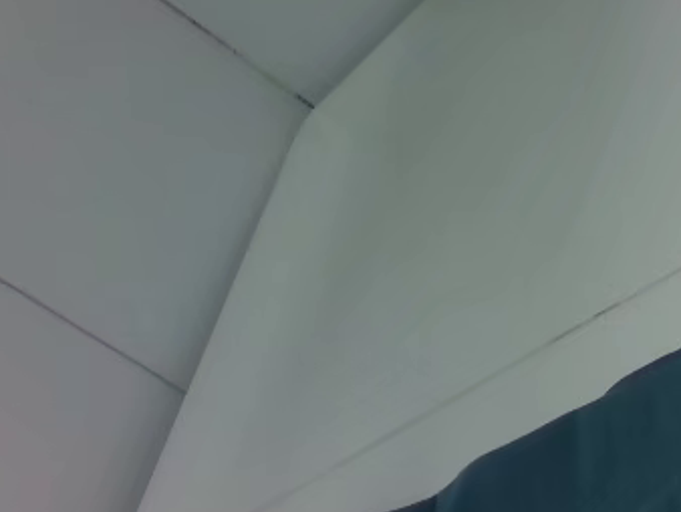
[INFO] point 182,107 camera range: 1.22 meters
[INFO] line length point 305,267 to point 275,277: 0.07 meters
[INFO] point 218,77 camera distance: 1.25 meters
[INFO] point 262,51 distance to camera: 1.25 meters
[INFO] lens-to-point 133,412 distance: 1.11 meters
